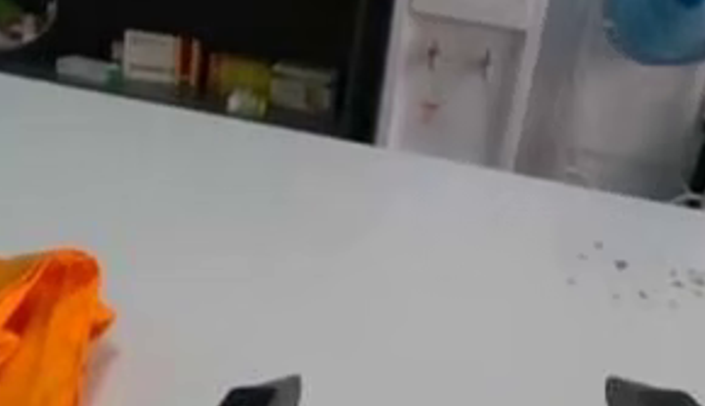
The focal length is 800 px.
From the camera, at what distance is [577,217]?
0.628 meters

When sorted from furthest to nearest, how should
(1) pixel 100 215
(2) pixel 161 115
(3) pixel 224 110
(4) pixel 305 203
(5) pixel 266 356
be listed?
(3) pixel 224 110, (2) pixel 161 115, (4) pixel 305 203, (1) pixel 100 215, (5) pixel 266 356

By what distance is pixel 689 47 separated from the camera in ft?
4.799

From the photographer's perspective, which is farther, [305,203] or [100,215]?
[305,203]

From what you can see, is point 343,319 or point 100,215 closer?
point 343,319

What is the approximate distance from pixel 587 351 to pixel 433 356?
0.093 meters

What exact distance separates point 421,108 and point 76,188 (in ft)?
3.843

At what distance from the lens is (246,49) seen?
2.029 meters

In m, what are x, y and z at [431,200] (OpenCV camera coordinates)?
(0.063, -0.002, 0.621)

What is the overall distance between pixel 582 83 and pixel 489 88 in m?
0.425

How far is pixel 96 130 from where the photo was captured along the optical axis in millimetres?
670

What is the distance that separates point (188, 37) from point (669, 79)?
120.1 centimetres

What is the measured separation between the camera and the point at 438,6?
155.4 centimetres

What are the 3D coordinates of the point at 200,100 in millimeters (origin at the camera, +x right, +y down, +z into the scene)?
(-348, -237, 1889)

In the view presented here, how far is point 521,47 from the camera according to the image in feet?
5.177

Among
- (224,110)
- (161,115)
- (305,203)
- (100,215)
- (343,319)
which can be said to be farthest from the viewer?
(224,110)

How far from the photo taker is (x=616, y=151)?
6.496 ft

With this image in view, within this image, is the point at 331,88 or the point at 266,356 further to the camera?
the point at 331,88

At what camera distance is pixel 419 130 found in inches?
66.56

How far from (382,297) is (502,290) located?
8.0 centimetres

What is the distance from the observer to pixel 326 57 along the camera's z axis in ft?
6.535

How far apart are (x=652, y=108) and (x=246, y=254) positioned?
1.658 m

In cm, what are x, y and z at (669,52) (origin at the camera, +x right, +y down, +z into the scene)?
(61.1, -28.9, 148.5)
